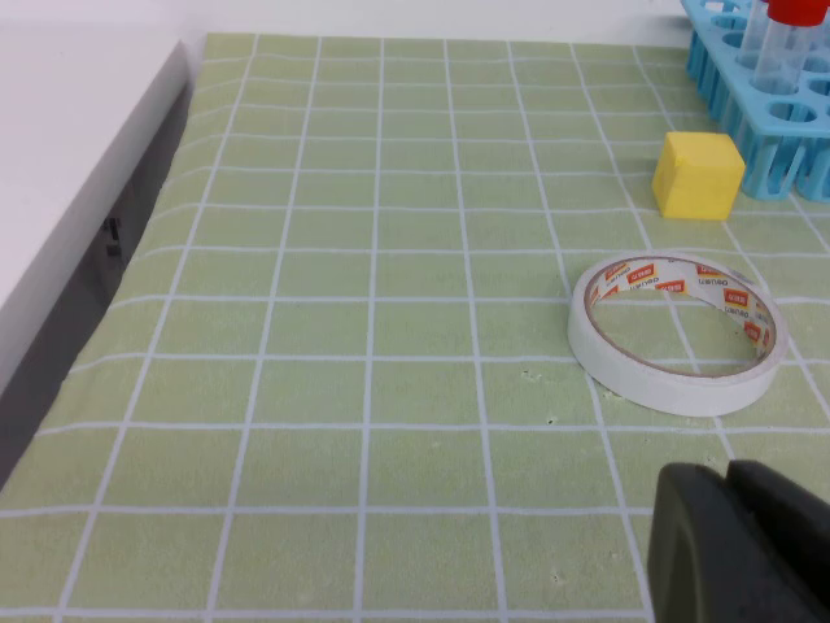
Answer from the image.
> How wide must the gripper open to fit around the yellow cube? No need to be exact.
49 mm.
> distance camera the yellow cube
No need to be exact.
441 mm.
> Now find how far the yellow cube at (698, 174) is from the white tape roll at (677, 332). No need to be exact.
109 mm.
